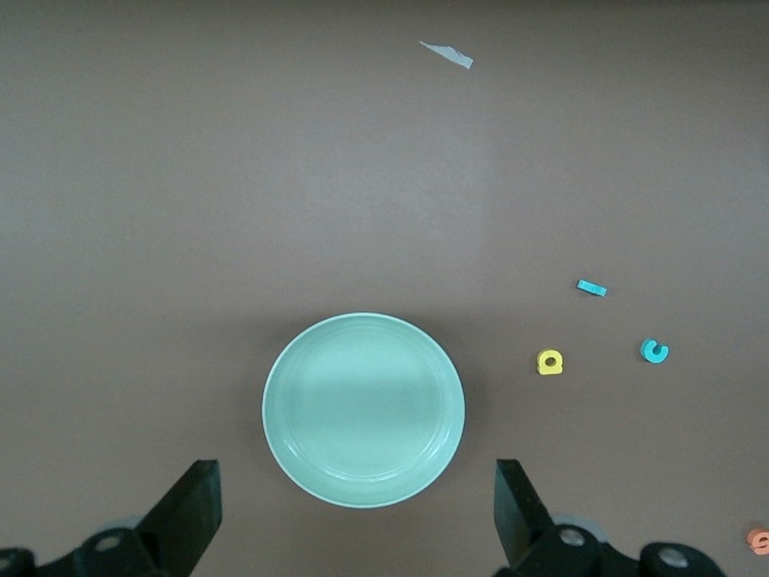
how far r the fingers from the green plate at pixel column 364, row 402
12.3 in.
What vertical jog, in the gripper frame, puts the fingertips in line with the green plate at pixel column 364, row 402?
2.9 in down.
